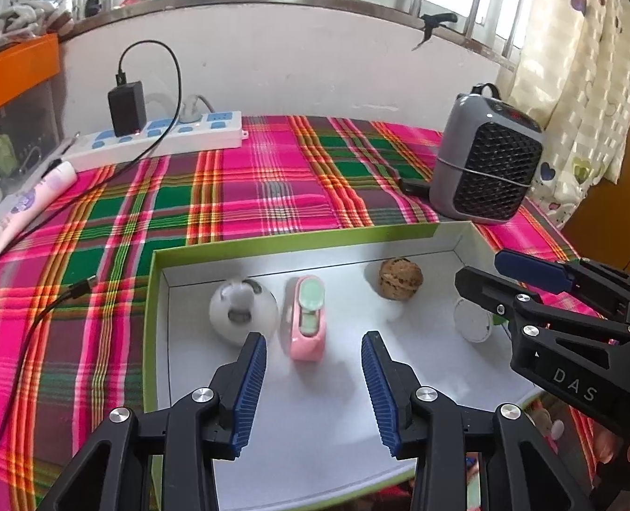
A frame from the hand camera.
closer to camera (the green-rimmed tray at pixel (152, 322) vs the surface at (137, 118)): the green-rimmed tray at pixel (152, 322)
the pink dispenser at pixel (307, 318) depth estimate: 153 millimetres
the surface at (108, 64) depth: 311 millimetres
the surface at (147, 375) distance to camera: 105 millimetres
distant one of the surface at (343, 336), the surface at (171, 97): the surface at (171, 97)
sensor-to-surface at (331, 125) distance: 418 millimetres
the surface at (356, 278) camera range: 203 millimetres
